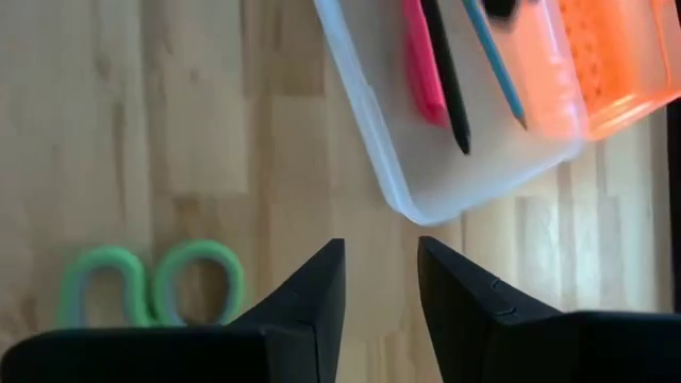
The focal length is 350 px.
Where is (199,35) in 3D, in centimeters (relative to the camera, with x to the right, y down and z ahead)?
(-7.0, -7.5, 16.2)

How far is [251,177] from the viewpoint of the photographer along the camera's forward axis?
0.561 ft

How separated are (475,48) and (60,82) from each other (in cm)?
22.2

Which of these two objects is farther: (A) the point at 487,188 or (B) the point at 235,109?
(A) the point at 487,188

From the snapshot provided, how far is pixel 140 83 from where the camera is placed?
0.153m

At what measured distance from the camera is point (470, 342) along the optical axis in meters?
0.066

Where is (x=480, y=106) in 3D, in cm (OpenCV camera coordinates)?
(8.6, -5.6, 22.1)

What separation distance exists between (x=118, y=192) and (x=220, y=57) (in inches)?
3.05

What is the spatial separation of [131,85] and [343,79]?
0.102 metres

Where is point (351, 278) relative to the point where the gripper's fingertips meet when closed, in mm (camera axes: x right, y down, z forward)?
(-7, 28, 82)

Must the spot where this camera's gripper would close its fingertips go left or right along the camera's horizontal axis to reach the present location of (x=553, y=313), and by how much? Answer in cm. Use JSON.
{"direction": "right", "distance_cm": 2.5}

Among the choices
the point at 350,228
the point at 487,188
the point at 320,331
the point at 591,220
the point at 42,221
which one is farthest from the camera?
the point at 591,220

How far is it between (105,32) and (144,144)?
50mm

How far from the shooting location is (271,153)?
6.88 inches

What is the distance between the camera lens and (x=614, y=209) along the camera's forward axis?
27.6 cm

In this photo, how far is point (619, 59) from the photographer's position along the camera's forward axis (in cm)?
26.8

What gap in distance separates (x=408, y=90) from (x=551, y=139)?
0.118 m

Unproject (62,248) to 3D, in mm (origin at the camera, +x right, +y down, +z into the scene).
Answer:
(-118, 23, 142)

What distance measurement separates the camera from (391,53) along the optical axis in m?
0.200

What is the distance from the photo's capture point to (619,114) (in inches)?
9.79

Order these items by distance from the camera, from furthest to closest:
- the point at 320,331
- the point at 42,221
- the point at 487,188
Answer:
the point at 487,188 > the point at 42,221 > the point at 320,331

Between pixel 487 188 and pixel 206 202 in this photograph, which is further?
pixel 487 188

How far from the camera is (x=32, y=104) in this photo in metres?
0.139

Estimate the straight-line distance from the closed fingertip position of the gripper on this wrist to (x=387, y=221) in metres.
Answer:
0.091

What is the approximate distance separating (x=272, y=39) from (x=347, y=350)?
170 millimetres

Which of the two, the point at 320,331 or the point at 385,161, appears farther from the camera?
the point at 385,161

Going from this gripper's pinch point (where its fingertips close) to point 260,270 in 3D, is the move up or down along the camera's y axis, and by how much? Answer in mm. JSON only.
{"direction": "down", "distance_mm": 20}
